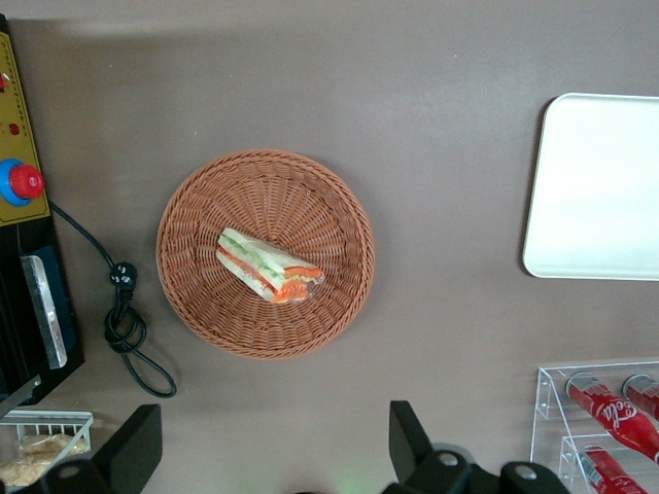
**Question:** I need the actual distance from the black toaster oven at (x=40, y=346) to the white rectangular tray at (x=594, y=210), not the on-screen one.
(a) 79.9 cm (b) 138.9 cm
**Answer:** a

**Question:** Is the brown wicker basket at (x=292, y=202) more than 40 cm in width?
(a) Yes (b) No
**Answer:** b

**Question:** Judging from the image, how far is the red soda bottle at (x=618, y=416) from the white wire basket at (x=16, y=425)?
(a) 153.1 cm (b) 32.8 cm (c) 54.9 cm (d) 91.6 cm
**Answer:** d

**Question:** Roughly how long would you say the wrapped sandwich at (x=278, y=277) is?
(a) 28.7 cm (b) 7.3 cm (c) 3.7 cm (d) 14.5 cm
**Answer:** d

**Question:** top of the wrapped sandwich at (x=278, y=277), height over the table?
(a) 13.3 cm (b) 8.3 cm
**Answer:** a

